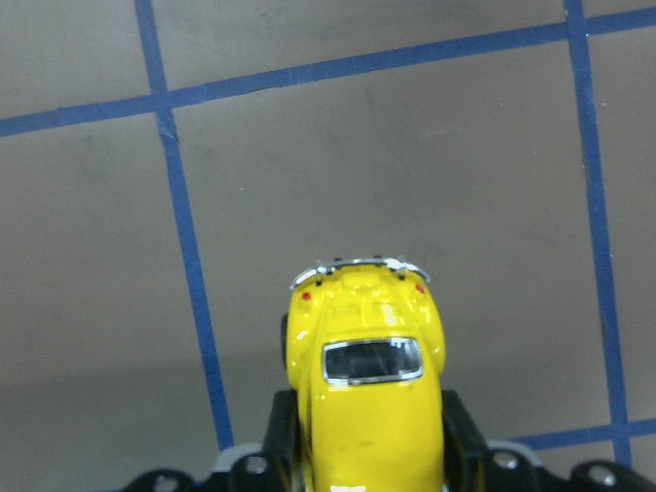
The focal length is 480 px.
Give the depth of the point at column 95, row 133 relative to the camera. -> 285 millimetres
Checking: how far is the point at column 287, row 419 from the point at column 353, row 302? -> 39 millimetres
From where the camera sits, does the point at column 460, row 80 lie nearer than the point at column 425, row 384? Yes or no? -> no
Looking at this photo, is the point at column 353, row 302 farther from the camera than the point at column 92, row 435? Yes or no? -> no
